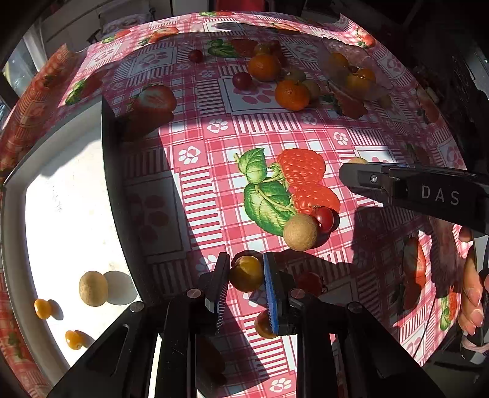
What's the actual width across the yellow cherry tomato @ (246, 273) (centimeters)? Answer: ~2.1 cm.
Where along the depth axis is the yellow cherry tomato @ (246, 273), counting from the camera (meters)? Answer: ~0.108 m.
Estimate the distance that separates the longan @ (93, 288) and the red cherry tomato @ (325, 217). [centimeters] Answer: ~17.8 cm.
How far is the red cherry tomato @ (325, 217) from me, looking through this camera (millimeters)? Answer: ~133 mm.
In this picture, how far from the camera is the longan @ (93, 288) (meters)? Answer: ~0.091 m.
